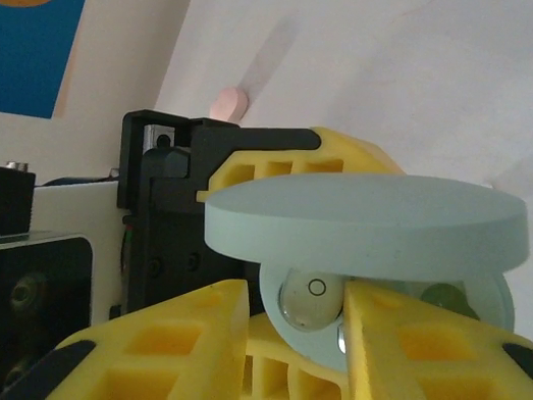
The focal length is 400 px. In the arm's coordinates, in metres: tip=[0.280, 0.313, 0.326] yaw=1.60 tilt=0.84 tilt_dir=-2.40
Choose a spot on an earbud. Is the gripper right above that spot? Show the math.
Earbud: pixel (311, 297)
Going straight down, the gripper lands at: (310, 294)
Gap right in the image ≈ 0.000 m
Gap up in the image ≈ -0.001 m
Image right, in the arm's axes = (cos(yaw), sin(yaw)) = (cos(1.60), sin(1.60)) = (-0.029, 1.000)
Image up, in the arm's axes = (-sin(yaw), cos(yaw)) = (-1.000, -0.029)
Move = gap right × image right + gap up × image up = 0.000 × (-0.029, 1.000) + (-0.001) × (-1.000, -0.029) = (0.001, 0.000) m
Target = tip + move = (0.280, 0.313) + (0.001, 0.000) = (0.281, 0.313) m
Length of the move = √(0.001² + 0.000²) = 0.001 m
Lined up (within 0.02 m)? 0.001 < 0.02, so yes
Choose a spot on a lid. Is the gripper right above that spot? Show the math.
Lid: pixel (366, 226)
Going straight down, the gripper lands at: (310, 294)
Gap right in the image ≈ 0.032 m
Gap up in the image ≈ 0.018 m
Image right, in the arm's axes = (cos(yaw), sin(yaw)) = (cos(1.60), sin(1.60)) = (-0.029, 1.000)
Image up, in the arm's axes = (-sin(yaw), cos(yaw)) = (-1.000, -0.029)
Move = gap right × image right + gap up × image up = 0.032 × (-0.029, 1.000) + 0.018 × (-1.000, -0.029) = (-0.019, 0.031) m
Target = tip + move = (0.280, 0.313) + (-0.019, 0.031) = (0.261, 0.344) m
Length of the move = √((-0.019)² + 0.031²) = 0.036 m
Lined up (within 0.02 m)? 0.036 ≥ 0.02, so no
